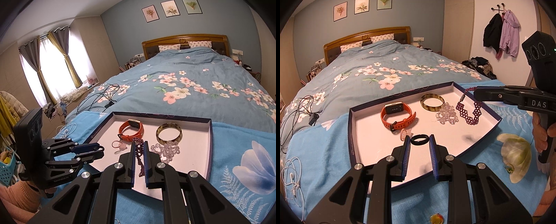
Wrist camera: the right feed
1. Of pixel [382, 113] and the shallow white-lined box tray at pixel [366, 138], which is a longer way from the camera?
pixel [382, 113]
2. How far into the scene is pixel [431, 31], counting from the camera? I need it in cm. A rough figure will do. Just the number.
192
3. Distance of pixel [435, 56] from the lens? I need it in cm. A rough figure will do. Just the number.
103
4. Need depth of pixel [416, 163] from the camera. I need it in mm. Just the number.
156
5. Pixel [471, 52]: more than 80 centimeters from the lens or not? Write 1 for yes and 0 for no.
1
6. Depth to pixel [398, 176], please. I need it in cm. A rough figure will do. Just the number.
7
